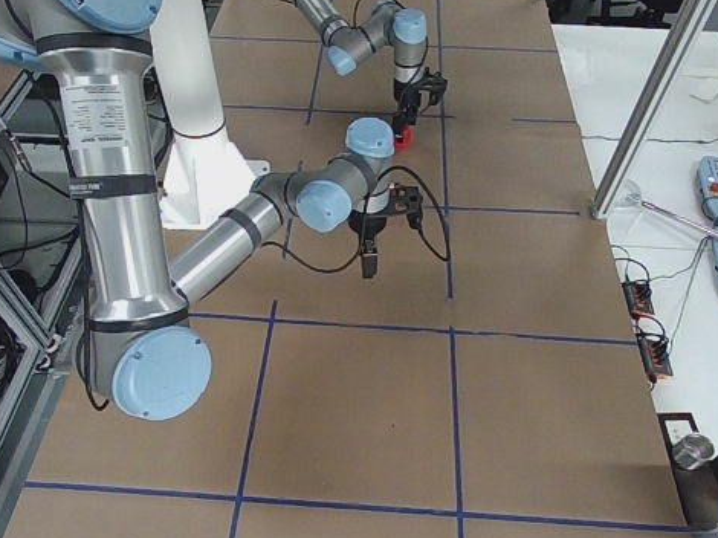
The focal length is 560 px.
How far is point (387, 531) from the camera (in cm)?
99.1
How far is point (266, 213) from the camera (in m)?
0.91
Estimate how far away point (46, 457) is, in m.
1.06
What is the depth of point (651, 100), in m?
1.17
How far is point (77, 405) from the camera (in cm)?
112.8
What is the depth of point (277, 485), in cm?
103.7
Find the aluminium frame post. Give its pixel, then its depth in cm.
(698, 6), 101.7 cm
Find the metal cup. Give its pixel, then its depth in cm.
(689, 451), 108.5 cm
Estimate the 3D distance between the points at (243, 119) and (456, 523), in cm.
130.5
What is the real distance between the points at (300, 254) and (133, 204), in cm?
73.6
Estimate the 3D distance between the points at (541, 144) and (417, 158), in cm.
36.8
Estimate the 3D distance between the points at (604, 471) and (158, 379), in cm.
83.2
